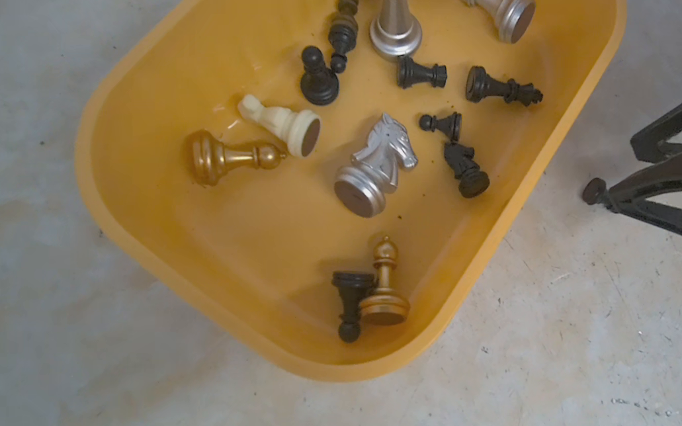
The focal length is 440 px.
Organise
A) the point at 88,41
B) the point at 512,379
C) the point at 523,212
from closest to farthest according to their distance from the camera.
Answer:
the point at 512,379, the point at 523,212, the point at 88,41

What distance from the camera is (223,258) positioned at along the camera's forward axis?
0.242 meters

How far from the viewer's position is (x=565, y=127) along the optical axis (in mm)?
185

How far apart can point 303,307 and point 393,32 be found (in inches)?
5.89

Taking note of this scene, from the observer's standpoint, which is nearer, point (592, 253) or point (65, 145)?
point (592, 253)

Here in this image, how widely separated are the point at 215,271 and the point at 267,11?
4.98 inches

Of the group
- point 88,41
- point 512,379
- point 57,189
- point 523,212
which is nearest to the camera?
point 512,379

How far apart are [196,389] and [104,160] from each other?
10.5cm

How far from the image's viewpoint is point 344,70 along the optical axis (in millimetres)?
267

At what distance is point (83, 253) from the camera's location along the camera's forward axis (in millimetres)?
251

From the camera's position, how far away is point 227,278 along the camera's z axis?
23.6 centimetres

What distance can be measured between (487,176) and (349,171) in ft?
0.246

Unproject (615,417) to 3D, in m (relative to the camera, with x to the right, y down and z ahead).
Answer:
(0.144, 0.102, 0.208)

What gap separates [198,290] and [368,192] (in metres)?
0.085

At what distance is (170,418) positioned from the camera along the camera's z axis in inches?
8.97

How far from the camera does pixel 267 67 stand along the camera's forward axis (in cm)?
26.4

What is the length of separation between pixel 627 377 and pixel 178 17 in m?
0.272

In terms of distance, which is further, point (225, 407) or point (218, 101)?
point (218, 101)

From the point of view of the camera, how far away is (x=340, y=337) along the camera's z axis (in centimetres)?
22.2

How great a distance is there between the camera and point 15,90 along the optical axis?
277 millimetres

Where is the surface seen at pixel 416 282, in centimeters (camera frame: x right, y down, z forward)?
(4.1, 3.4, 23.0)

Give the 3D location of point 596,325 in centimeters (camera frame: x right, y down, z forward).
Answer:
(14.1, 5.9, 22.1)

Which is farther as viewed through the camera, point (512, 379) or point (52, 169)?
point (52, 169)
